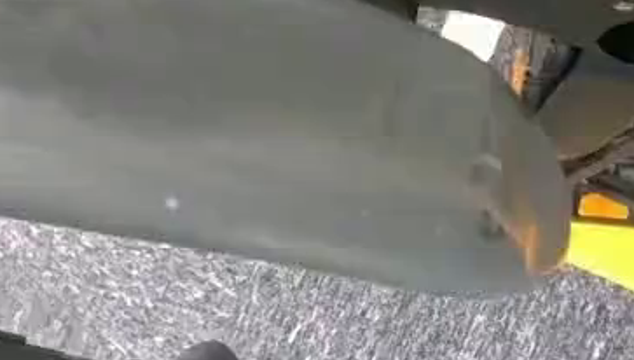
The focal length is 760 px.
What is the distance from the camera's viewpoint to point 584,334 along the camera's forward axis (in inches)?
26.32

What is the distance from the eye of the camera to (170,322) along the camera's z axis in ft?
3.107

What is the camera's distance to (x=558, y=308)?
27.01 inches

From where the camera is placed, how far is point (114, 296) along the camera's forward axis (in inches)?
39.83

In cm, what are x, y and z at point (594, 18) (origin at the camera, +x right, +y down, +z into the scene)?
(9.1, -5.3, 24.9)

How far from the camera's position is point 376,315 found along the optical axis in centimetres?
79.2

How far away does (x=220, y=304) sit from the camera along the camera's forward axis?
0.908 metres

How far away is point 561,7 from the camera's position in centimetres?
24.3

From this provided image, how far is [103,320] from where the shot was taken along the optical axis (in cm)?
101.1

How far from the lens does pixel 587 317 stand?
2.196 ft
